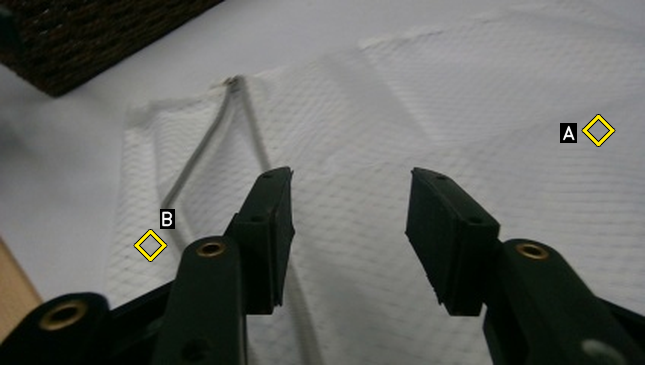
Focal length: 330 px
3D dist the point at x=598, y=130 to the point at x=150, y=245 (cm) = 26.2
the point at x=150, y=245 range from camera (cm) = 17.6
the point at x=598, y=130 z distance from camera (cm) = 19.1
